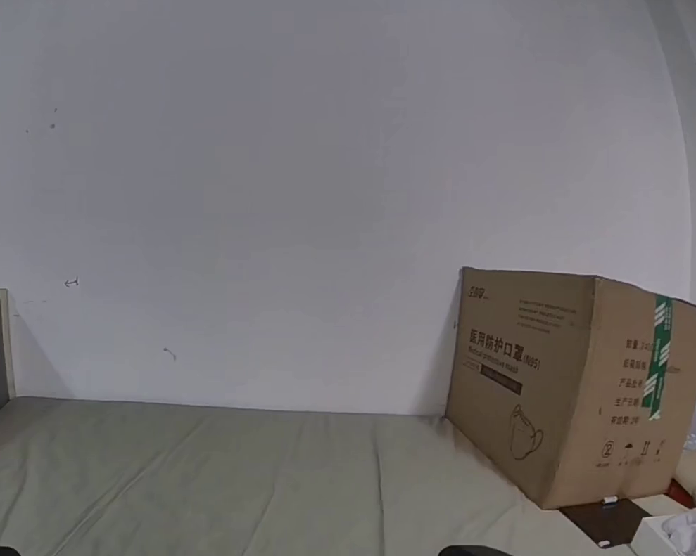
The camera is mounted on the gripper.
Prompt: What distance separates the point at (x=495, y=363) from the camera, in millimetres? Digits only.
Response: 1079

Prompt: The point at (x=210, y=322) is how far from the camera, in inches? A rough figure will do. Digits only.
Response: 46

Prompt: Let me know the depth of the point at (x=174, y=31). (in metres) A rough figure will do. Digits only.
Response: 1.12

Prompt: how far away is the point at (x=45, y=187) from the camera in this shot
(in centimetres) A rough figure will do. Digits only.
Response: 103

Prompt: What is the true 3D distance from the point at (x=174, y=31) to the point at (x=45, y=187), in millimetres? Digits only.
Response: 682

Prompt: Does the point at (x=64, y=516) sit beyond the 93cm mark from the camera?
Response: no

